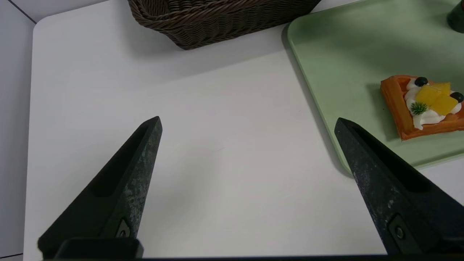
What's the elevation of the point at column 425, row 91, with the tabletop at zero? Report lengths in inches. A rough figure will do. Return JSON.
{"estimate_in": 2}
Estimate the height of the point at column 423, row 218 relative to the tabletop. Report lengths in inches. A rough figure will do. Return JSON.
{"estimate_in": 9}
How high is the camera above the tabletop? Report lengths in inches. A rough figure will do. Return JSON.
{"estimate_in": 12}
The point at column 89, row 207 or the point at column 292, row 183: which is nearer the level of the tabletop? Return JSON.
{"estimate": "point at column 292, row 183"}
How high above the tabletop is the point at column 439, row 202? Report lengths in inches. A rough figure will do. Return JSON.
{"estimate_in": 9}
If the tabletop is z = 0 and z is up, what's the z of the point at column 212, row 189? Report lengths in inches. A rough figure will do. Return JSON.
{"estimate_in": 0}
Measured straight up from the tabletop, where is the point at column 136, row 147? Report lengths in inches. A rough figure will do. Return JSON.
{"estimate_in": 9}
